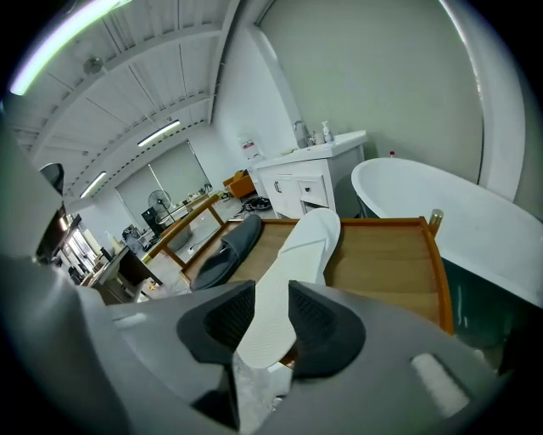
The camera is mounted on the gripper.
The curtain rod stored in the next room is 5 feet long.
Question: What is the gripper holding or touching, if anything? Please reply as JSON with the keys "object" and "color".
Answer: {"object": "slipper", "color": "white"}

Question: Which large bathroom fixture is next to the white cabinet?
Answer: A white bathtub

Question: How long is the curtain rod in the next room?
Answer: The curtain rod in the next room is 5 feet long.

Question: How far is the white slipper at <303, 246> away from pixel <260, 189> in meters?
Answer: 2.30

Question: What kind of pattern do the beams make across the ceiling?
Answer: Curved, rib-like bands

